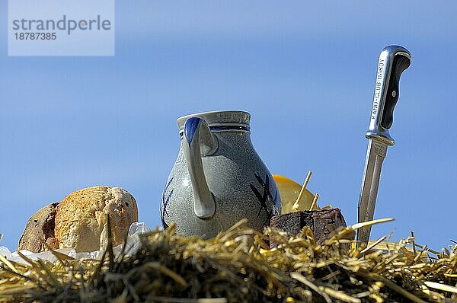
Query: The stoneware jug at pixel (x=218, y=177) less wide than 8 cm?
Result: No
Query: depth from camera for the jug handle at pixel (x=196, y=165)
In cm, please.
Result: 114.3 cm
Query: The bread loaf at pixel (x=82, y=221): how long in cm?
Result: 18.6 cm
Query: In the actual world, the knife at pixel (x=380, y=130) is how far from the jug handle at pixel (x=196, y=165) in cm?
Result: 23.1 cm
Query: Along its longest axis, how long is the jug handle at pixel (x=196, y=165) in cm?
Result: 12.3 cm
